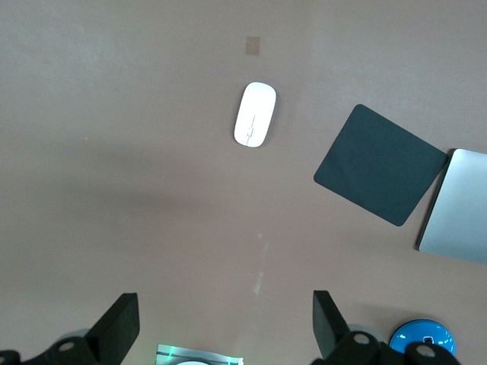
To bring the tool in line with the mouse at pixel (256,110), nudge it right.
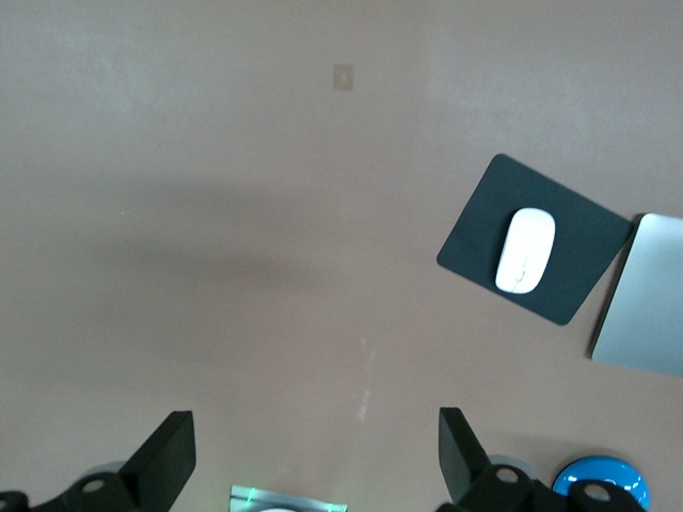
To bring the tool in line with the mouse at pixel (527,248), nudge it right.
